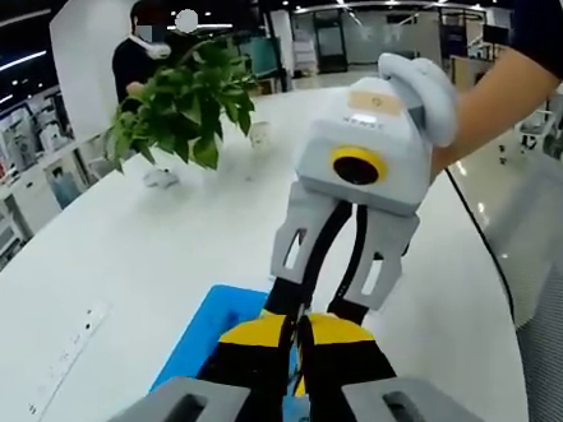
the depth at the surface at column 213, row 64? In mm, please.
555 mm

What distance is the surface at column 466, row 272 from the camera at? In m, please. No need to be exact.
0.30 m

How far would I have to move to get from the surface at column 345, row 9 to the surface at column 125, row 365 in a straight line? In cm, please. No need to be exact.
677 cm

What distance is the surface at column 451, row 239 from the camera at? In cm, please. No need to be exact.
36 cm

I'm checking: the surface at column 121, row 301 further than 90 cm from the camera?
no

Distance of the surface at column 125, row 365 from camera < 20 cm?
no

